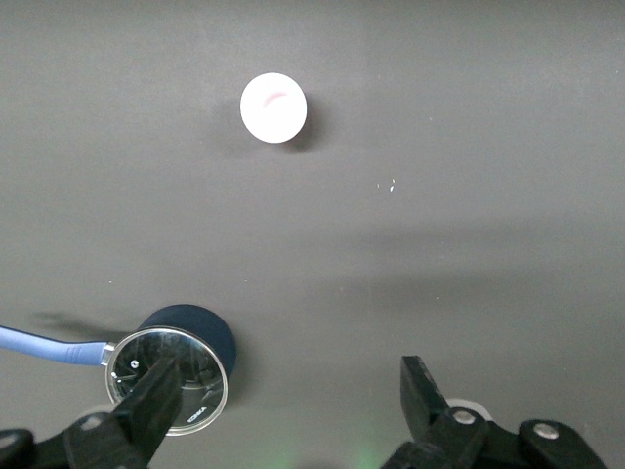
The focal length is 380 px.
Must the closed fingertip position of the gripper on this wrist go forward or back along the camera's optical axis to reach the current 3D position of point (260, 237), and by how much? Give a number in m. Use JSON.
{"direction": "forward", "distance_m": 0.388}

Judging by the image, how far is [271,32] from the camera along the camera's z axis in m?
0.481

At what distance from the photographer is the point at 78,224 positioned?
1.815 feet

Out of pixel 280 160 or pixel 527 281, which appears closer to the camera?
pixel 280 160

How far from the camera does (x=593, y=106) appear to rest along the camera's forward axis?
495 millimetres

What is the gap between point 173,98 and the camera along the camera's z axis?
0.504 m

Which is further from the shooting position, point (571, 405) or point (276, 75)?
point (571, 405)

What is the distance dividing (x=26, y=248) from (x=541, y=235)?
761 millimetres

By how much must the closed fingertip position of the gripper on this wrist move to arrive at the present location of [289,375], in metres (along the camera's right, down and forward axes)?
(-0.032, 0.160, 0.447)

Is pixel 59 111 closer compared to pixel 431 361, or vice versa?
pixel 59 111

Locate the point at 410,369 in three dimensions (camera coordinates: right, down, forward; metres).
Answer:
(0.035, 0.048, 0.138)

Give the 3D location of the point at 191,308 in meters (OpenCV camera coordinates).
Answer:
(-0.189, 0.107, 0.579)

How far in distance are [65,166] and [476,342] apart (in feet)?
2.171

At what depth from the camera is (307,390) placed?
0.618 m

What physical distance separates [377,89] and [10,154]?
519mm

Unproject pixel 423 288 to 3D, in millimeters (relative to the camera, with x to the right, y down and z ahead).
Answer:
(161, 75, 567)

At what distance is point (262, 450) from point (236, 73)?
0.606 meters

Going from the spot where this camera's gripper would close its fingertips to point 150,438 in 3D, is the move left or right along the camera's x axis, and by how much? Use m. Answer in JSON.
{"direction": "left", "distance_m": 0.045}

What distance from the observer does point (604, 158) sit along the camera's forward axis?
0.512 meters

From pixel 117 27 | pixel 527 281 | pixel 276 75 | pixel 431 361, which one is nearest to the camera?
pixel 276 75

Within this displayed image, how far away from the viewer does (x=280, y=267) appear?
56.4cm

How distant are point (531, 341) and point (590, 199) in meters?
0.228

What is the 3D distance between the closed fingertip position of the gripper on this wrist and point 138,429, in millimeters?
65

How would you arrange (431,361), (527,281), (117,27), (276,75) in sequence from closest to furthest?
(276,75) → (117,27) → (527,281) → (431,361)

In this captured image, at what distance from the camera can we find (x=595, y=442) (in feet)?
2.066

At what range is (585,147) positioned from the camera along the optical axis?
1.667 feet

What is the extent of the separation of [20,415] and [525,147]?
90.8 cm
